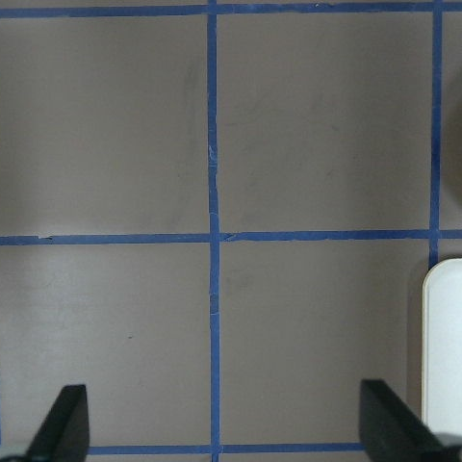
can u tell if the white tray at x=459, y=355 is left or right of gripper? Should be right.
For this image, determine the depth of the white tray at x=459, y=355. Around 0.489 m.
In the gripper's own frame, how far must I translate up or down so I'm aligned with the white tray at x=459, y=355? The gripper should go 0.115 m down.
